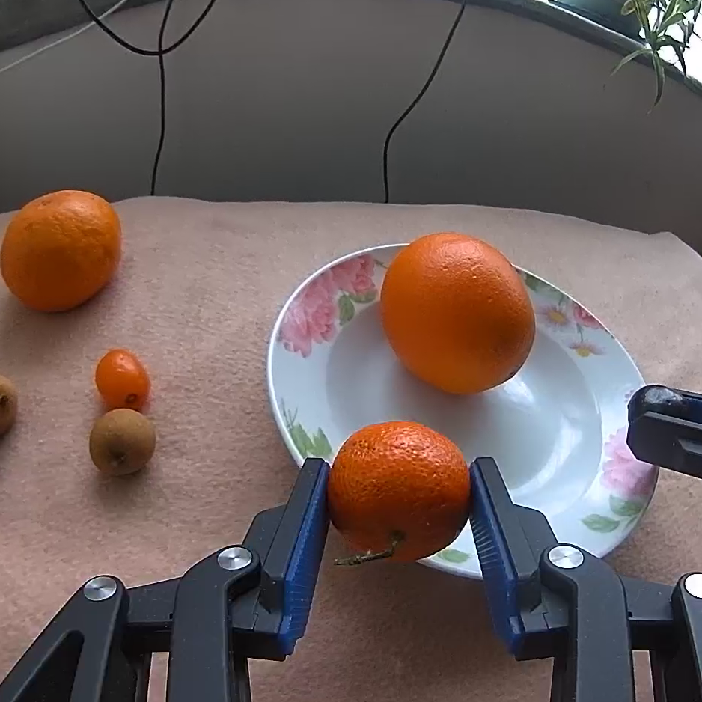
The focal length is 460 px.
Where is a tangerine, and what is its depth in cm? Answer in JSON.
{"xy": [398, 489], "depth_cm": 9.9}
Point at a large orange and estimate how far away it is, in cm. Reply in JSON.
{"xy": [458, 313], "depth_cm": 17.6}
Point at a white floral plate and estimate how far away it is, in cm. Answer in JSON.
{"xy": [559, 454], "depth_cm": 20.0}
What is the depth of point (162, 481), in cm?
15.6
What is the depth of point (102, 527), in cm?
13.5
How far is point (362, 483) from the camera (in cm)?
10.1
